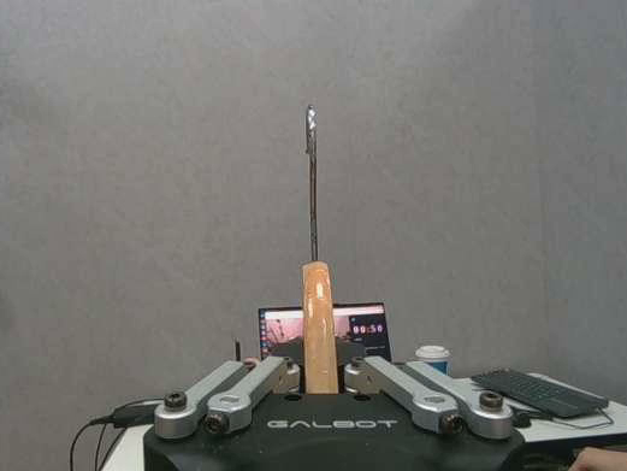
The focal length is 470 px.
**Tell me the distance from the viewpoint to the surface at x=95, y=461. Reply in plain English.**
In this image, the depth of the surface at x=95, y=461 is roughly 1.20 metres.

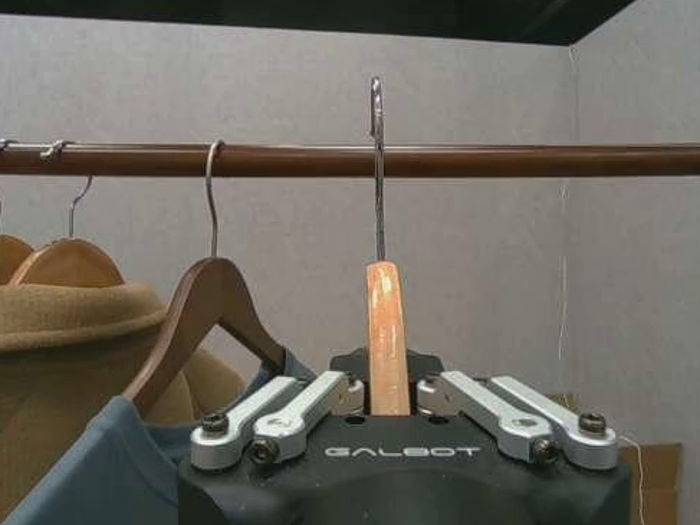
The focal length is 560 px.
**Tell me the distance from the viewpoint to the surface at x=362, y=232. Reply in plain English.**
In this image, the depth of the surface at x=362, y=232 is roughly 2.21 metres.

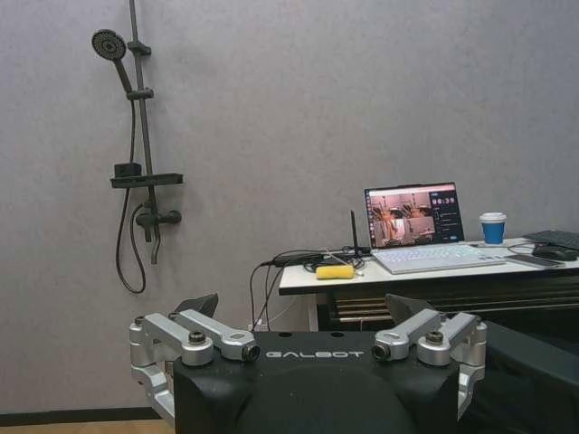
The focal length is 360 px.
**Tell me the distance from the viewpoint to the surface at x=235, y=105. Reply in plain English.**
In this image, the depth of the surface at x=235, y=105 is roughly 1.50 metres.

